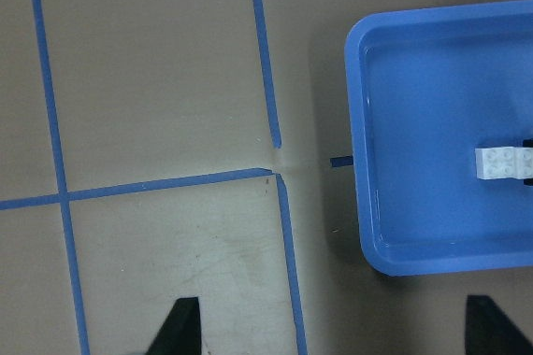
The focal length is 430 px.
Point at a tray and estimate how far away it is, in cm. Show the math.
Pixel: (447, 82)
Edge pixels: (469, 4), (491, 267)
Apparent span = sqrt((491 - 469)^2 + (267 - 4)^2) = 264 px
Real span ≈ 26.4 cm
Distance from the camera = focal length * real span / apparent span = 430 * 26.4 / 264 = 43.0 cm
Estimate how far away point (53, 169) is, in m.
0.474
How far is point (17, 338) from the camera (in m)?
0.480
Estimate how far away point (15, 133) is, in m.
0.473
